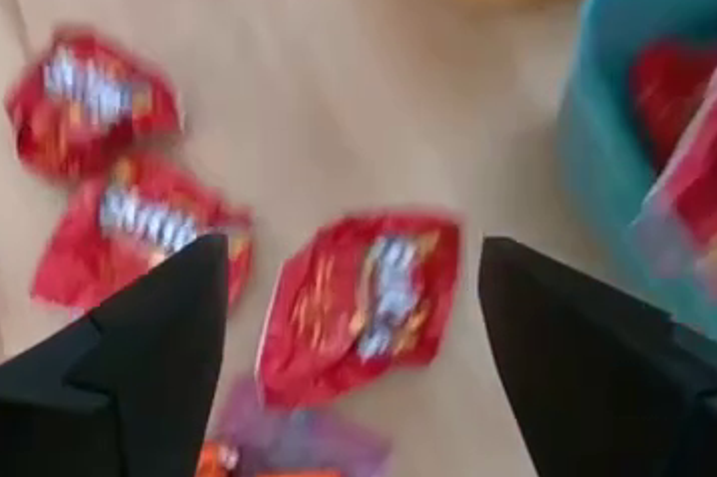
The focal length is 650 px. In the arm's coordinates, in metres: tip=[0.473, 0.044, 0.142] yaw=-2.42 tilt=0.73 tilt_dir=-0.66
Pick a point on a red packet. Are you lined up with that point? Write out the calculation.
Red packet: pixel (365, 301)
Going straight down, the gripper lands at: (385, 322)
Gap right in the image ≈ -0.006 m
Gap up in the image ≈ 0.007 m
Image right, in the arm's axes = (cos(yaw), sin(yaw)) = (cos(-2.42), sin(-2.42)) = (-0.751, -0.661)
Image up, in the arm's axes = (-sin(yaw), cos(yaw)) = (0.661, -0.751)
Move = gap right × image right + gap up × image up = -0.006 × (-0.751, -0.661) + 0.007 × (0.661, -0.751) = (0.009, -0.001) m
Goal = tip + move = (0.473, 0.044) + (0.009, -0.001) = (0.482, 0.043) m
Length of the move = √(0.009² + (-0.001)²) = 0.009 m
Lined up (within 0.02 m)? 0.009 < 0.02, so yes
